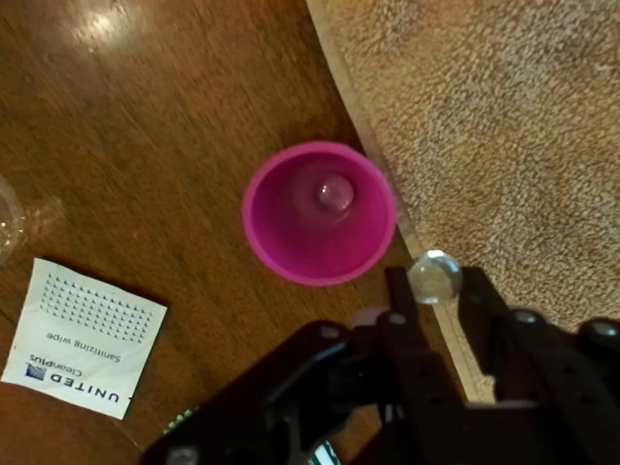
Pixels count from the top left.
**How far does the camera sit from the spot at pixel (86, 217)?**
9.0 in

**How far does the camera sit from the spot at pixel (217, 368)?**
10.3 in

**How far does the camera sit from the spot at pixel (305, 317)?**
9.6 in

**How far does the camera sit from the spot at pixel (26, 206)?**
9.0 in

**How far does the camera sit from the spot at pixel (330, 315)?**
9.6 in

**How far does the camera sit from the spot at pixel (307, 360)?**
4.3 in

